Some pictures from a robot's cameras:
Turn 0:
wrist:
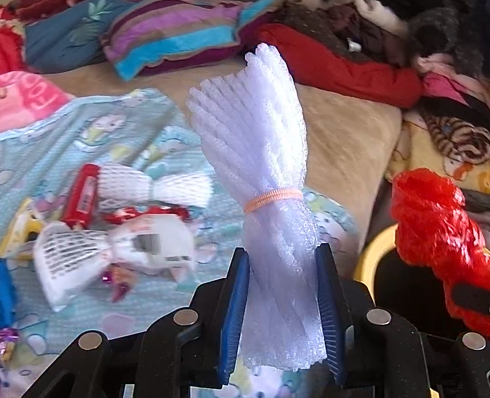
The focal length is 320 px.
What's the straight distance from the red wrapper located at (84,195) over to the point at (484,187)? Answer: Approx. 37.6 in
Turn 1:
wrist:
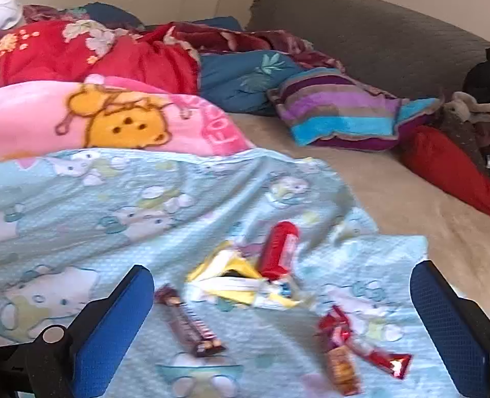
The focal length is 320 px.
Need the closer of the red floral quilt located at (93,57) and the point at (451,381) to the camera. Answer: The point at (451,381)
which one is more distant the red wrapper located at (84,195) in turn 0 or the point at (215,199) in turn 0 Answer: The point at (215,199) in turn 0
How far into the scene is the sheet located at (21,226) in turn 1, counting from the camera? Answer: Approx. 11.9 in
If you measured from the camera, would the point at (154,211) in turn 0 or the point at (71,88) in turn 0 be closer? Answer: The point at (154,211) in turn 0
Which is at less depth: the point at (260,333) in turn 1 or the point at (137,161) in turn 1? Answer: The point at (260,333) in turn 1
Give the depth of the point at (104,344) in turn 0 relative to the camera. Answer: Approx. 2.8 in
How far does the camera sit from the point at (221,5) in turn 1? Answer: Approx. 103.1 in
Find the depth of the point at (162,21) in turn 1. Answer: Approx. 96.9 in
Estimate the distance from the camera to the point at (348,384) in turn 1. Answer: Approx. 9.5 in
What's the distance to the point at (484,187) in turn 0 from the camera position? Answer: Approx. 28.3 in
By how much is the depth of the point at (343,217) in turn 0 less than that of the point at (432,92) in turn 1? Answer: 33.2 in
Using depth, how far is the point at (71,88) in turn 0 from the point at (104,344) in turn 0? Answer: Approx. 29.0 in
